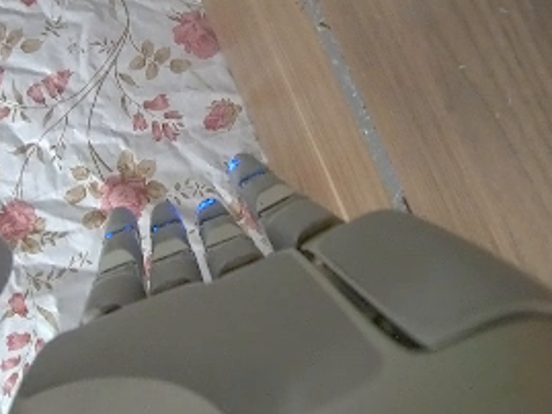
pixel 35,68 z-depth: 484 millimeters
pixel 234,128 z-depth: 550 millimeters
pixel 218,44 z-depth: 551 millimeters
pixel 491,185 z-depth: 226 millimeters
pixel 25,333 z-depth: 449 millimeters
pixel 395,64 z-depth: 249 millimeters
